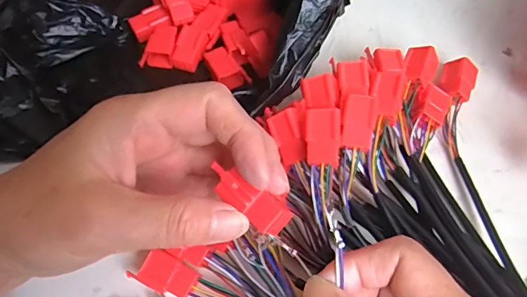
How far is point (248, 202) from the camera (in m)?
0.183
